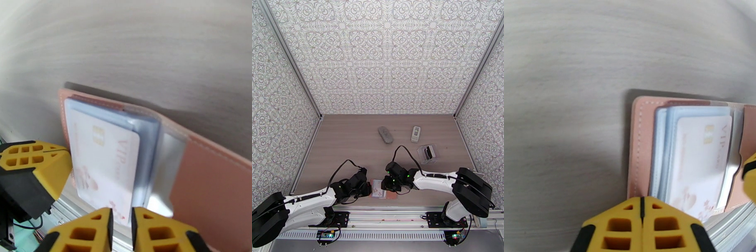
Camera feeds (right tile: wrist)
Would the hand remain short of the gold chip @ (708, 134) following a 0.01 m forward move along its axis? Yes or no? yes
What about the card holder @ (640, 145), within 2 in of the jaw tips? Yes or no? yes
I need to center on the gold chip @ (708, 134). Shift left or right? right
